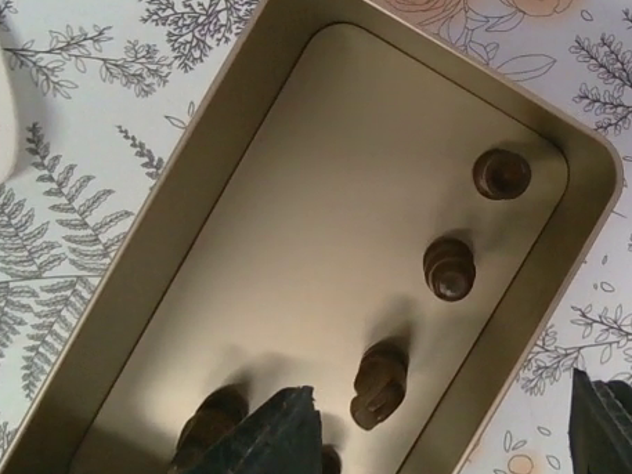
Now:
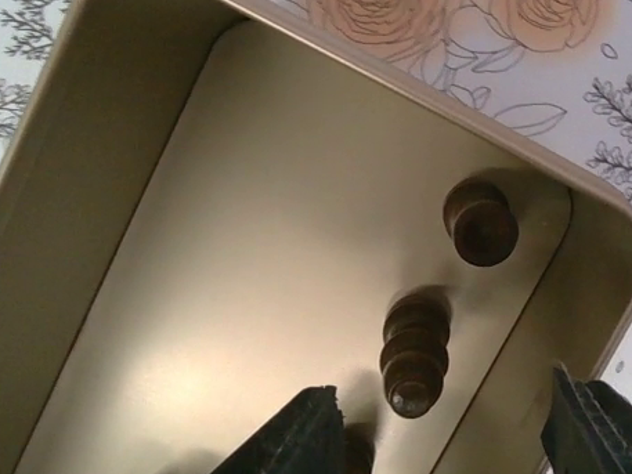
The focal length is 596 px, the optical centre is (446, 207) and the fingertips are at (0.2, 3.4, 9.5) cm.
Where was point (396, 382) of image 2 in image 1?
[439, 273]
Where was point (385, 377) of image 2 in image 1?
[430, 276]
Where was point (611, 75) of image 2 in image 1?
[589, 33]
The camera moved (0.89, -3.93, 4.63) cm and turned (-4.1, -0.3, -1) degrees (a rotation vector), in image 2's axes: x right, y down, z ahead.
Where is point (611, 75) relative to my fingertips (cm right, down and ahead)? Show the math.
In image 1: (589, 33)
Lens distortion: small
With the camera's turn undone = (589, 33) rotated by (4.1, 0.3, 1) degrees = (599, -12)
Parallax in y = -12 - 75 = -87 px
Pixels from centre = -12 - 207 = -219 px
Depth = (focal length * move down - pixels from centre * move ahead) / parallax = (596 * (-3.93) - (-219) * 4.63) / (-87) = (-2342.28 - (-1013.97)) / (-87) = -1328.31 / (-87) = 15.3 cm
Right of the camera = (x - centre x) * depth / focal length = (611 - 446) * 15.3 / 596 = 4.2 cm
Down from the camera = (y - centre y) * depth / focal length = (75 - 207) * 15.3 / 596 = -3.4 cm
Offset = (right, down, depth) - fingertips = (4.2, -3.4, 15.3) - (0.2, 3.4, 9.5) = (4.0, -6.8, 5.8) cm
Between the fingers? no
